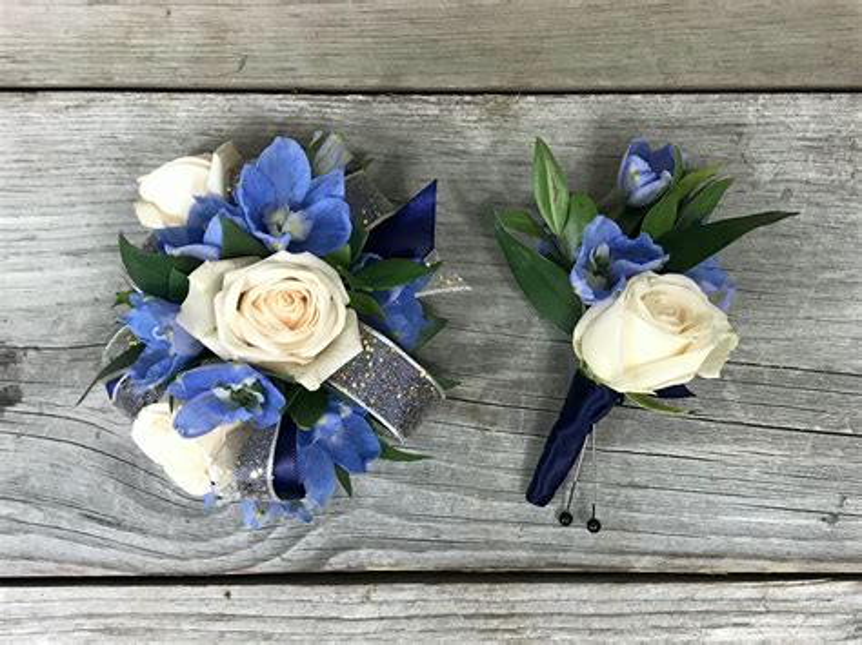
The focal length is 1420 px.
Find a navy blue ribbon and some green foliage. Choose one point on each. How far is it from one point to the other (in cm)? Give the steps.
Navy blue ribbon: at (577, 433), depth ≈ 44.9 cm
Green foliage: at (710, 238), depth ≈ 42.5 cm
Difference across the image ≈ 7.1 cm
Depth difference = 44.9 − 42.5 = 2.4 cm
Total distance = √(difference across the image² + depth difference²) = √(7.1² + 2.4²) = 7.5 cm
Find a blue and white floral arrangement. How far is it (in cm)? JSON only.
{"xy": [275, 326], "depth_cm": 38.5}
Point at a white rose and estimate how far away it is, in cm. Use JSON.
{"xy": [273, 315], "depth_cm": 38.6}
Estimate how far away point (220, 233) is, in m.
0.397
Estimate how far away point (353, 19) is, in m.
0.479
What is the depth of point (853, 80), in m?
0.475
